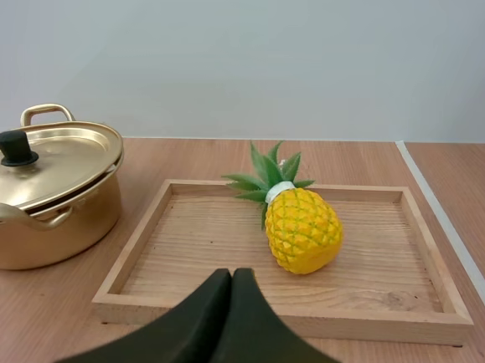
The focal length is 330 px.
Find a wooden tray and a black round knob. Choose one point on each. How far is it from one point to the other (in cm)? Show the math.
Wooden tray: pixel (388, 289), depth ≈ 25.1 cm
Black round knob: pixel (15, 150), depth ≈ 27.5 cm
Difference across the image ≈ 32.8 cm
Depth difference = 27.5 - 25.1 = 2.4 cm
Distance = √(difference across the image² + depth difference²) = √(32.8² + 2.4²) = 32.9 cm
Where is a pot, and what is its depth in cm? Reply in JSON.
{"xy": [60, 195], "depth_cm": 24.7}
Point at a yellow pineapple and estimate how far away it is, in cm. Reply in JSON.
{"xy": [302, 225], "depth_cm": 23.4}
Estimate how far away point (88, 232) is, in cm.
29.1
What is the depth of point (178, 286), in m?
0.26
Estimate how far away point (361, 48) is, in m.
0.40
